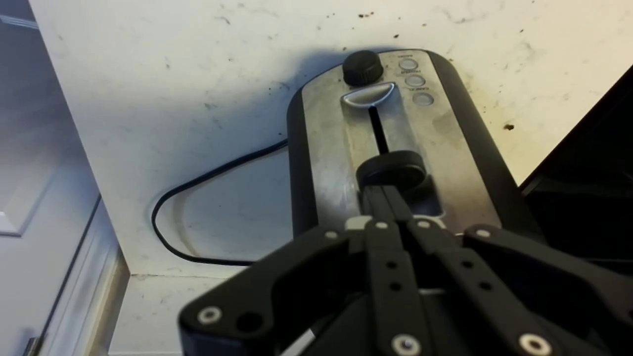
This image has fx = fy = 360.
The camera depth at the black knob at (x=362, y=68) is 25.0 centimetres.
The camera depth at the spot at (x=188, y=317) is 8.3 centimetres.
The camera depth at the spot at (x=143, y=37) is 26.8 centimetres.
